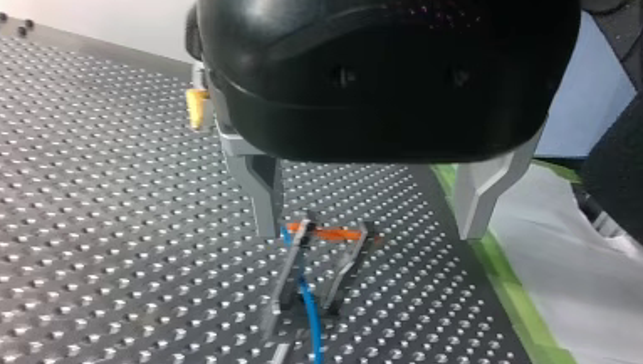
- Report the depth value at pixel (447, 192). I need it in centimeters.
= 64.9
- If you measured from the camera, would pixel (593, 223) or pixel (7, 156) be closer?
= pixel (7, 156)
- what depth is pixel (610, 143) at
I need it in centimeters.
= 85.0
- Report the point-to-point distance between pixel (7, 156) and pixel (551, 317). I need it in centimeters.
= 51.0
